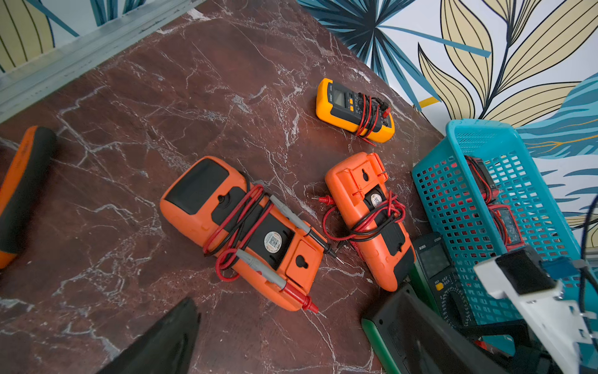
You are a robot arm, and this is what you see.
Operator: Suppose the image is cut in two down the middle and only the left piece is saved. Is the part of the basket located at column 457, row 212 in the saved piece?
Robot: No
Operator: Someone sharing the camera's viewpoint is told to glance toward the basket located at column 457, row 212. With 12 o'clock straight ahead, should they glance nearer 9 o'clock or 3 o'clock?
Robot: 3 o'clock
